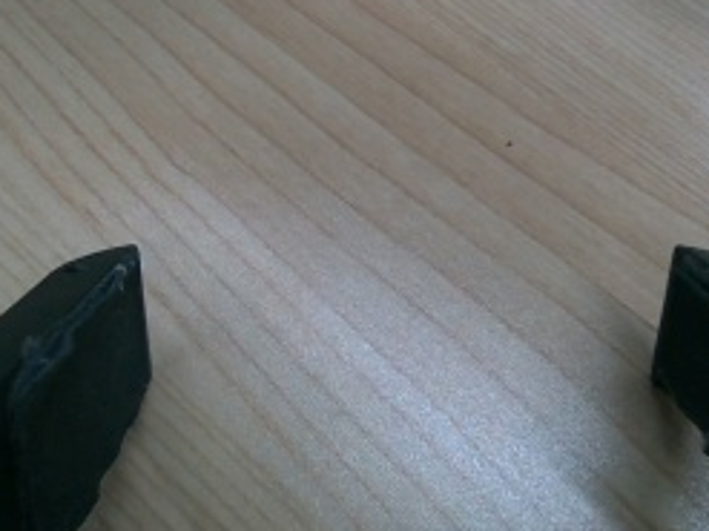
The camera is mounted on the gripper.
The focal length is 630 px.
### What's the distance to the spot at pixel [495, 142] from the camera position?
12.3 centimeters

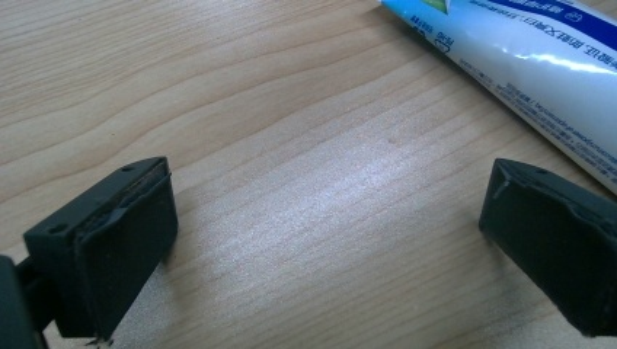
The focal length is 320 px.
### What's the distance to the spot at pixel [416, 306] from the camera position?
9.1 centimeters

